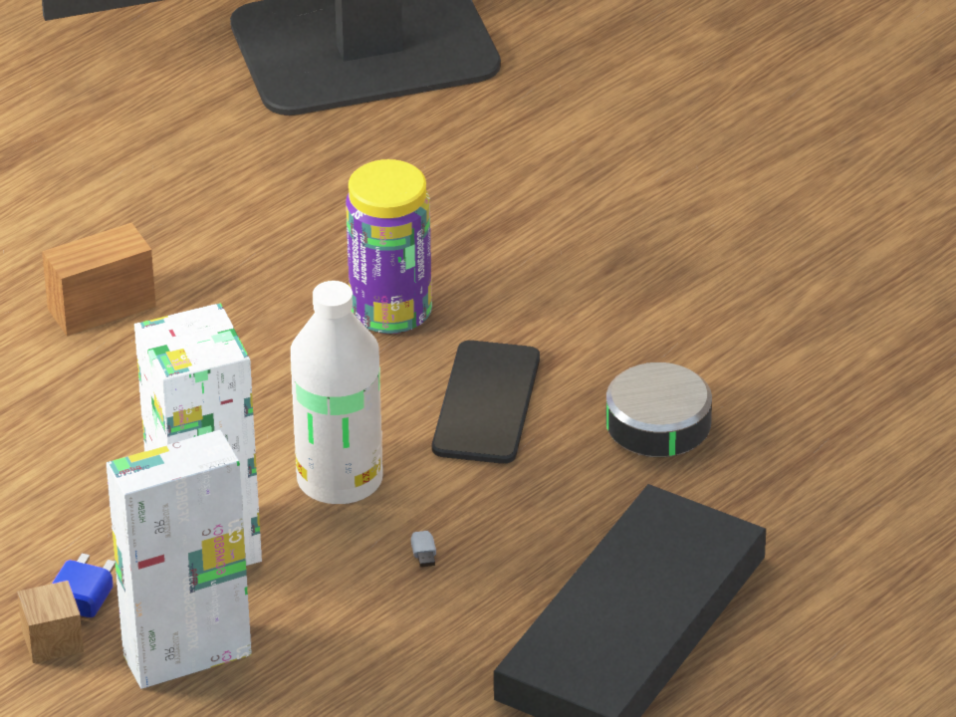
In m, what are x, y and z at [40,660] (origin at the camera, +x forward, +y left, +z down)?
(3.109, 0.332, 0.229)

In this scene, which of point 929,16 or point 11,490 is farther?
point 929,16

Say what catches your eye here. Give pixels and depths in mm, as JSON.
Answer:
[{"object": "block", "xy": [50, 621], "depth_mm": 3087}, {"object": "can", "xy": [658, 409], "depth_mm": 3273}]

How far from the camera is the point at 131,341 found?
3.399 metres

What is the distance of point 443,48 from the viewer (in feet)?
12.120

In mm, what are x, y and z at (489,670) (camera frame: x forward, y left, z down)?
(3098, -9, 236)

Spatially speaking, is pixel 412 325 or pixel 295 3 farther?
pixel 295 3

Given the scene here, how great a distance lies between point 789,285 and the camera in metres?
3.448

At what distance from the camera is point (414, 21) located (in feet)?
12.225

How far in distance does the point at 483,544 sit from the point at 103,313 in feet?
1.370

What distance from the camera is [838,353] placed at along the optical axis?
11.088 feet

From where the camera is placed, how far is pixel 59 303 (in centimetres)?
339.4

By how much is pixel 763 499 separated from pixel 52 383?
0.593m

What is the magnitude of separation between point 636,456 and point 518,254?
0.276 m

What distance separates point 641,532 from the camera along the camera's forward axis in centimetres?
316.8

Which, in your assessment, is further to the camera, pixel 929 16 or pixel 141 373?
pixel 929 16

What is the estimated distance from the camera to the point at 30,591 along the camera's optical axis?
3.112 meters

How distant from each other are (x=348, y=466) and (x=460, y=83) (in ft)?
1.840
